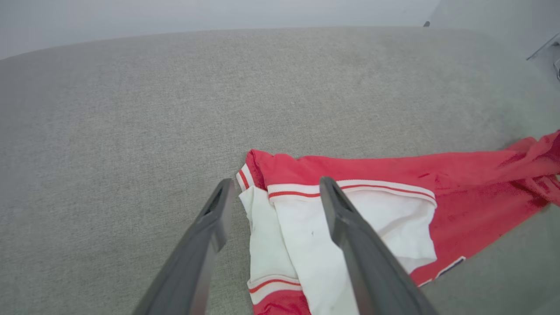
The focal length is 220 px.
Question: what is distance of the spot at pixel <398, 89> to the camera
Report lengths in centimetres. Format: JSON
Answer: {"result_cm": 31.5}

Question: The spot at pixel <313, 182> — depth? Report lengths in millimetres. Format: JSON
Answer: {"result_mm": 203}

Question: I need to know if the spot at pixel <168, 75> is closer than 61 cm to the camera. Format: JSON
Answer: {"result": true}

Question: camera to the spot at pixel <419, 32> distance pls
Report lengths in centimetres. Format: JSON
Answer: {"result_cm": 43.5}

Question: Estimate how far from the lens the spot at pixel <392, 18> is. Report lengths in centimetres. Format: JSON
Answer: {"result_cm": 59.3}

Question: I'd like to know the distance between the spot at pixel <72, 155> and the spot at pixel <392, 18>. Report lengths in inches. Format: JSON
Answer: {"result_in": 29.7}

